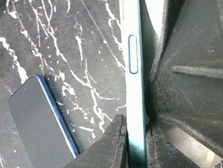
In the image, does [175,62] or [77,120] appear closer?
[175,62]

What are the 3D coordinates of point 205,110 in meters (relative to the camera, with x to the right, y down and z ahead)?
(0.032, 0.009, 0.094)

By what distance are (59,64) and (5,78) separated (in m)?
0.10

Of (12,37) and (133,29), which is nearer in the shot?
(133,29)

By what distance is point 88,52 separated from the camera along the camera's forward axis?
311 mm

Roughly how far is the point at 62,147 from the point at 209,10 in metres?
0.27

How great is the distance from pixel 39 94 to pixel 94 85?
0.07 meters

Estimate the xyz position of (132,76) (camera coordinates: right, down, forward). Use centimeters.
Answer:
(0.9, -0.3, 12.0)

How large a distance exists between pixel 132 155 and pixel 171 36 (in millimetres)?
48

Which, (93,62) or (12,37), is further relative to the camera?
(12,37)

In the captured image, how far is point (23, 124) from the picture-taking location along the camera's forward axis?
0.36 m

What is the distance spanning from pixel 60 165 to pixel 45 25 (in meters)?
0.16

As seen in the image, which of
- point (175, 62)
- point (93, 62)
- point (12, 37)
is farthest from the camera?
point (12, 37)

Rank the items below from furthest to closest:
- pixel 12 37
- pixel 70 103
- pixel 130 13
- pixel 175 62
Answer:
pixel 12 37, pixel 70 103, pixel 130 13, pixel 175 62

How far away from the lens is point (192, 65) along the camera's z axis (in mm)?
95

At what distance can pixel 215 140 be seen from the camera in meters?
0.08

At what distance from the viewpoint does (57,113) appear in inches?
13.02

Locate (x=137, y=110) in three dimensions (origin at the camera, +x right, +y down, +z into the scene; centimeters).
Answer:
(1.1, 1.1, 11.7)

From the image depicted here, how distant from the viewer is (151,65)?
12.5cm

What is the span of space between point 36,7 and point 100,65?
119 millimetres

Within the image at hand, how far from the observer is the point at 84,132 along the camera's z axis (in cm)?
31.6

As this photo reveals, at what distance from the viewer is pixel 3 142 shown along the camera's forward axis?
1.314ft

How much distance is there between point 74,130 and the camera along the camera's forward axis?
1.068 feet
